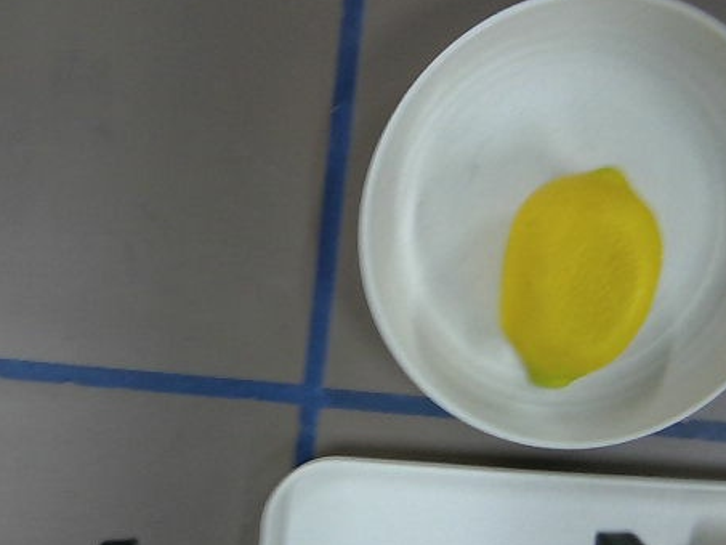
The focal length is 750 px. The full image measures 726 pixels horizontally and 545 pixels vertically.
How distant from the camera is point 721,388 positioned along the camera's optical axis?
1.161 feet

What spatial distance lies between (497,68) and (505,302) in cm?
10.4

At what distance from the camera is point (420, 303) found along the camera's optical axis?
1.145 ft

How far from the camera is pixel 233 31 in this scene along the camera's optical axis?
1.093 feet

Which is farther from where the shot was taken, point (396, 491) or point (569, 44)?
point (396, 491)

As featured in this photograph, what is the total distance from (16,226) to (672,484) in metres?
0.339

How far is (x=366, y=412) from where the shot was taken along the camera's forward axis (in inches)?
14.27

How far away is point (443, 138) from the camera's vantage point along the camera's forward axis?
34.2 centimetres

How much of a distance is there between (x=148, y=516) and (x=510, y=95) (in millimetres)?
264

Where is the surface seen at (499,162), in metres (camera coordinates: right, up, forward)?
(0.062, 0.050, 0.347)

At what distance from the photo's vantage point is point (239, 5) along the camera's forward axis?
33.2 centimetres

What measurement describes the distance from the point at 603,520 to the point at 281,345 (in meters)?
0.183

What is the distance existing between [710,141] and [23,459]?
1.164 feet

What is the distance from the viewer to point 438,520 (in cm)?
37.1

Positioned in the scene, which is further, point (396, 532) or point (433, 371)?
point (396, 532)

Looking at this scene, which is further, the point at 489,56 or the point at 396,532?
the point at 396,532

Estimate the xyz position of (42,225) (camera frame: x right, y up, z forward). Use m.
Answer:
(-0.149, 0.022, 0.336)

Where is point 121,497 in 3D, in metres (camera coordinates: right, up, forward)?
(-0.119, -0.111, 0.357)

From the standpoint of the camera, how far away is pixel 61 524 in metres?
0.356

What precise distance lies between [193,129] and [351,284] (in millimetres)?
103

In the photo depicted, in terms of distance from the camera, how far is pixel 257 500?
1.192 feet
